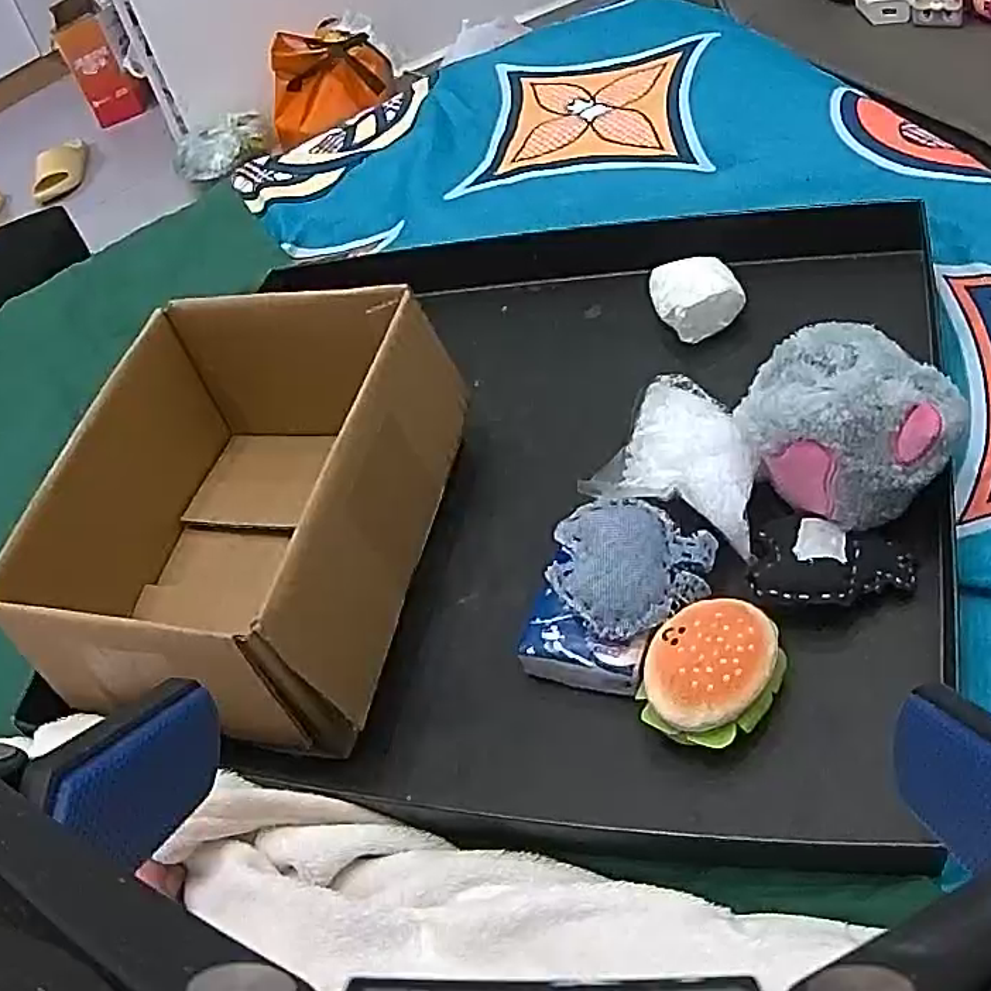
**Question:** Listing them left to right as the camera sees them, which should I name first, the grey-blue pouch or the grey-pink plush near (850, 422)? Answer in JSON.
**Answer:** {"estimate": "the grey-blue pouch"}

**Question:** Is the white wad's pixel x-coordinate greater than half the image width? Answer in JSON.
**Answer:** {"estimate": "yes"}

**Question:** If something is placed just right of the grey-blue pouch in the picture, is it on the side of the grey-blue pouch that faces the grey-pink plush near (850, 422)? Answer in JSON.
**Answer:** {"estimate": "yes"}

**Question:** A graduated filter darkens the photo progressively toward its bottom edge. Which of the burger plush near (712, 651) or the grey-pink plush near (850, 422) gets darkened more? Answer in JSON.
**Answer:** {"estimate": "the burger plush"}

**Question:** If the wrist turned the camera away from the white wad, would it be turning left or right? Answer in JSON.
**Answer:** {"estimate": "left"}

